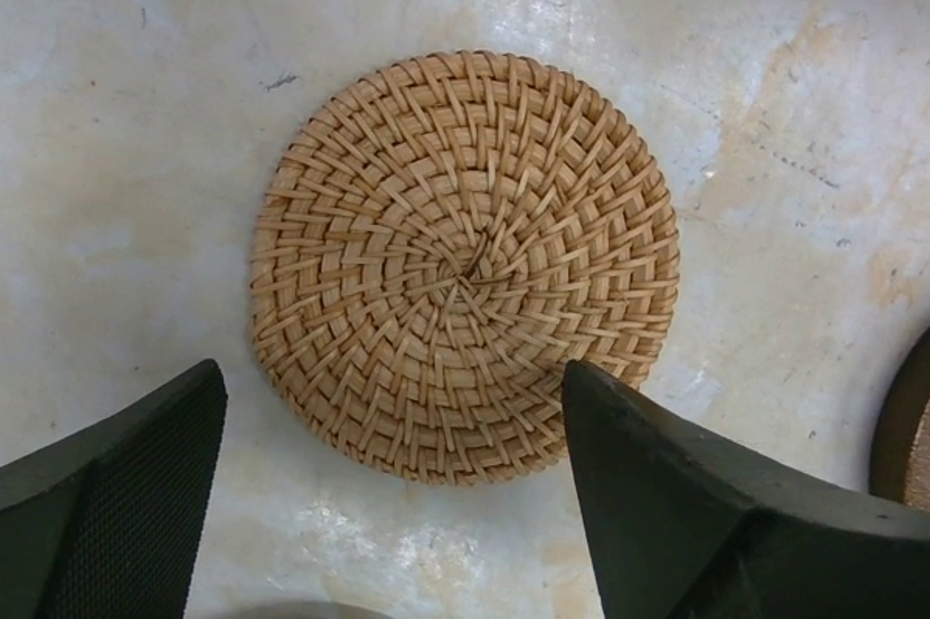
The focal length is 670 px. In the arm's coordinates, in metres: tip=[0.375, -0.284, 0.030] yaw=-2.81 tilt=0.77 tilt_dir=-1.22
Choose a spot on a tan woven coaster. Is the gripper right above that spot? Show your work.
Tan woven coaster: at (466, 252)
Going straight down, the gripper lands at: (393, 373)
Offset right in the picture ~ 0.016 m
Offset up in the picture ~ 0.027 m
Picture right, in the arm's axes = (cos(yaw), sin(yaw)) = (cos(-2.81), sin(-2.81)) = (-0.946, -0.326)
Picture up, in the arm's axes = (-sin(yaw), cos(yaw)) = (0.326, -0.946)
Move = offset right * picture right + offset up * picture up = 0.016 * (-0.946, -0.326) + 0.027 * (0.326, -0.946) = (-0.006, -0.031) m
New position = tip + move = (0.375, -0.284) + (-0.006, -0.031) = (0.369, -0.315) m
Length of the move = sqrt((-0.006)**2 + (-0.031)**2) = 0.032 m
Lined up (within 0.02 m)? 0.032 >= 0.02, so no
